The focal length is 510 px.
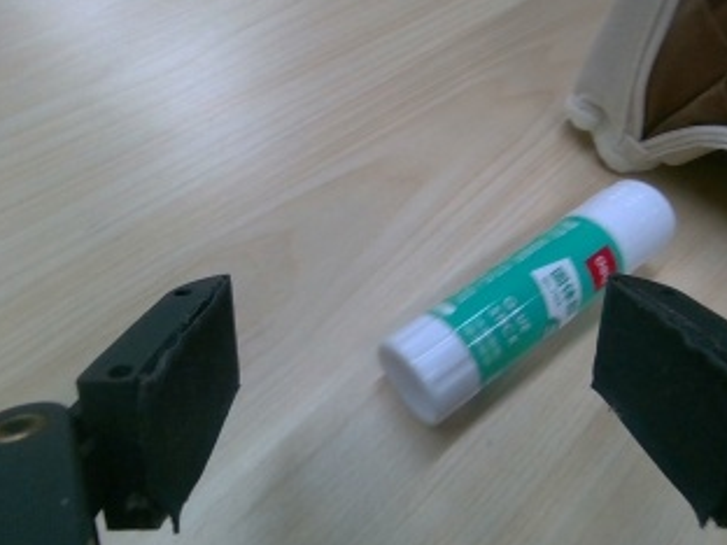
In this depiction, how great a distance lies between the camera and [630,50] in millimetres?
160

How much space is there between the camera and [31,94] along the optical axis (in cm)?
22.0

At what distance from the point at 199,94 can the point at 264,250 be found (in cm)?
9.2

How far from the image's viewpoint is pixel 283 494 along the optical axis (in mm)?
131

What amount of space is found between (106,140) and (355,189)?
0.104 m

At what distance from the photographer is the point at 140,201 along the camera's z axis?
0.186 meters

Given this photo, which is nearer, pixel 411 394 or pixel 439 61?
pixel 411 394

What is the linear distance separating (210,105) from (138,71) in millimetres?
44

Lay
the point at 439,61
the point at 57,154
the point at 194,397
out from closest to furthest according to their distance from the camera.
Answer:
1. the point at 194,397
2. the point at 57,154
3. the point at 439,61

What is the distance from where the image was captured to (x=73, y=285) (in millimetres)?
166

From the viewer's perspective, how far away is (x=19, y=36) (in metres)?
0.244

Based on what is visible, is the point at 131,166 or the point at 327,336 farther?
the point at 131,166

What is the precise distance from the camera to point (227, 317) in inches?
3.73

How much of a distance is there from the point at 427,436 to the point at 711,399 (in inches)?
3.24

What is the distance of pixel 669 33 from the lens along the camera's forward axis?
0.150m

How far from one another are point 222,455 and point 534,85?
7.78 inches

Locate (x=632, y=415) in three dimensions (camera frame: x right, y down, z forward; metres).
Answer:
(0.046, 0.025, 0.086)

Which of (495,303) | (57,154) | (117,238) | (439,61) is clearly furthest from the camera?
(439,61)

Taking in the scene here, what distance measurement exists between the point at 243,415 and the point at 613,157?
159 mm

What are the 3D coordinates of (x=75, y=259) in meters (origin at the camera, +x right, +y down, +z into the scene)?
(-0.097, -0.004, 0.171)

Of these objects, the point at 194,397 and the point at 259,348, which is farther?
the point at 259,348

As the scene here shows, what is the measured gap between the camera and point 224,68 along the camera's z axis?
23.1cm

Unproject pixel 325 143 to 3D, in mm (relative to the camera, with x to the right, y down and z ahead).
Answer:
(-15, -52, 204)
